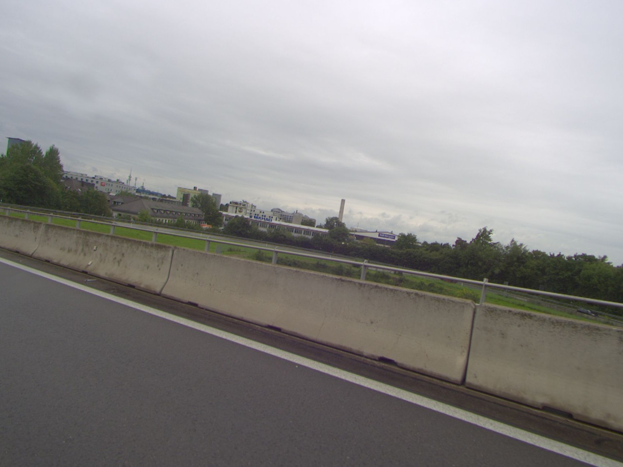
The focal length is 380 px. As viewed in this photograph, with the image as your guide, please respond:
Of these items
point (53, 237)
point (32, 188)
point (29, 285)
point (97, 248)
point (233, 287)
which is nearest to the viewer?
point (233, 287)

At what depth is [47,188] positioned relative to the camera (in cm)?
8184

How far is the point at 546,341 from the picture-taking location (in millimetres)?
4381

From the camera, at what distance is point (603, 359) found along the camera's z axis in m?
4.07

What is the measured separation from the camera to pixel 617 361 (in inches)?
158

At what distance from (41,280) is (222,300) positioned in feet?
14.1

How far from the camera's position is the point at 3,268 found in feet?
30.2

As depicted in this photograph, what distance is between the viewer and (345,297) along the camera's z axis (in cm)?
584

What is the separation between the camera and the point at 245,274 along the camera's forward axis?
22.9ft

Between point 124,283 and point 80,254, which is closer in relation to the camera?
point 124,283

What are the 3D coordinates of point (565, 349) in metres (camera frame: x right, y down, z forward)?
(2.91, 1.27, 4.27)

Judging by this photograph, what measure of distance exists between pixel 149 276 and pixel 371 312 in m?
5.22

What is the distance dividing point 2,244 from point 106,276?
20.8 ft

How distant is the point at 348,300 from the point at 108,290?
5.49 m

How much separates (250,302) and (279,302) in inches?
24.9

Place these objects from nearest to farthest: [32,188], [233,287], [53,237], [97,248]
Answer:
[233,287] → [97,248] → [53,237] → [32,188]

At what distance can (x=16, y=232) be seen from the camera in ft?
41.2

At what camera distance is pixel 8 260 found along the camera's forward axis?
35.1ft

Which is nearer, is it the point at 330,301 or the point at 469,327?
the point at 469,327

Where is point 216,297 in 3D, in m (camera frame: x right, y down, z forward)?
(-1.77, 1.15, 7.23)

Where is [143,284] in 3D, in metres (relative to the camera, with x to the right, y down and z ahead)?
(-3.61, 1.06, 8.34)

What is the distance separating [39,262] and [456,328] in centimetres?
1136
